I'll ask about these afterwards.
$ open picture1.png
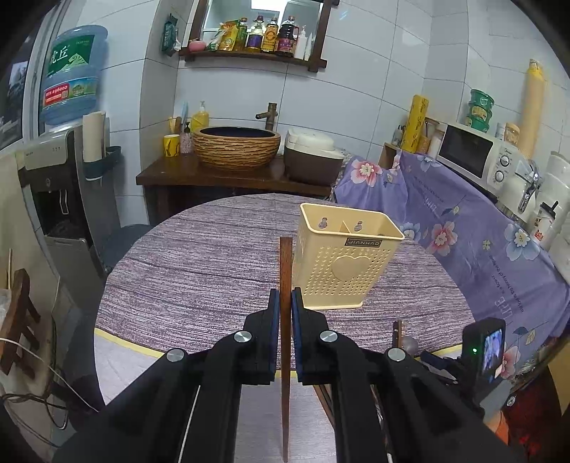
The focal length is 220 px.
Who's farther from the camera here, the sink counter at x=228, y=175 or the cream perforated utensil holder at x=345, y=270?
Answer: The sink counter
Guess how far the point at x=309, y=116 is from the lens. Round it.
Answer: About 107 cm
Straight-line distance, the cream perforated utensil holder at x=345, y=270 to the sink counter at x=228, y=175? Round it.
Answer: About 63 cm
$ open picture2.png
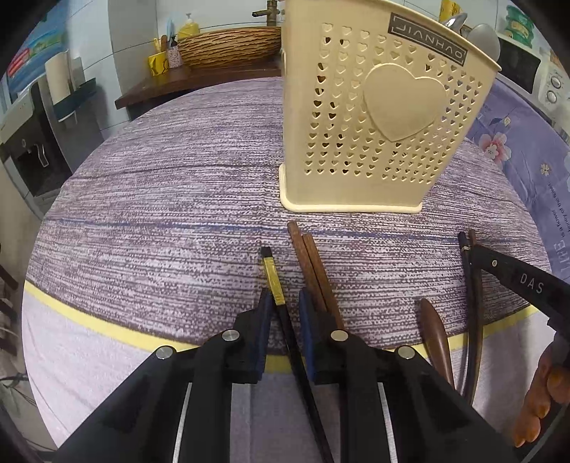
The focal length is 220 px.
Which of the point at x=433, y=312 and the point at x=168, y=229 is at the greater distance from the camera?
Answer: The point at x=168, y=229
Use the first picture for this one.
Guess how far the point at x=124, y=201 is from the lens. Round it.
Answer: About 79 cm
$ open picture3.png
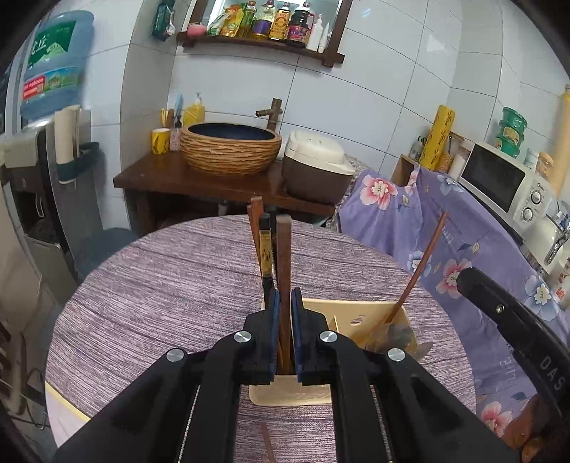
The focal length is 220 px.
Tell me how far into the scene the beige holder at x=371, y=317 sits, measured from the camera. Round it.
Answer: About 20 cm
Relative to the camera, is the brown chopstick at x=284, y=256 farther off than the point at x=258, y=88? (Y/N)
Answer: N
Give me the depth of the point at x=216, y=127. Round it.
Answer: About 81 cm
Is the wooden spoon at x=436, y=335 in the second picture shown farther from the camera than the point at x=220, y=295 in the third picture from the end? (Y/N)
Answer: N
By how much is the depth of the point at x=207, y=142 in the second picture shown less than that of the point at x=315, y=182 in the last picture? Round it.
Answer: 40 cm
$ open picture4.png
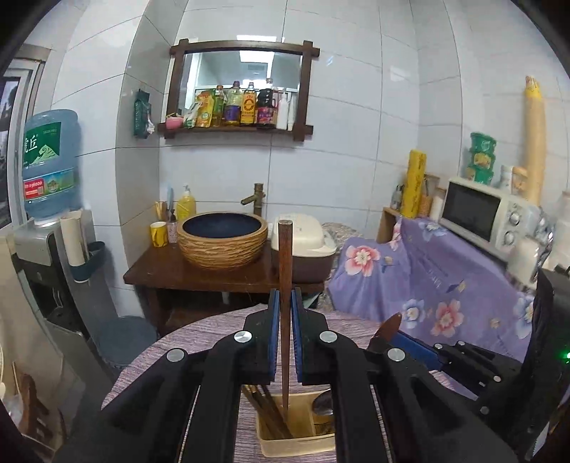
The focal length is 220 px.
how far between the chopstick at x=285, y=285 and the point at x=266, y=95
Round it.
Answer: About 97 cm
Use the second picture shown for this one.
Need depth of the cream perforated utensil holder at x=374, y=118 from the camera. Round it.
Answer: About 10 cm
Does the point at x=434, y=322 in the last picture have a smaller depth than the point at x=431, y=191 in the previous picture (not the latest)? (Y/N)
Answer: Y
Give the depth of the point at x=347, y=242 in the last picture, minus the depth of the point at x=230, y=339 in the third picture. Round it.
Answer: 79 cm
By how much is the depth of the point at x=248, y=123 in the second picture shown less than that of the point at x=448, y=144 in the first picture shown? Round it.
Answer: 54 cm
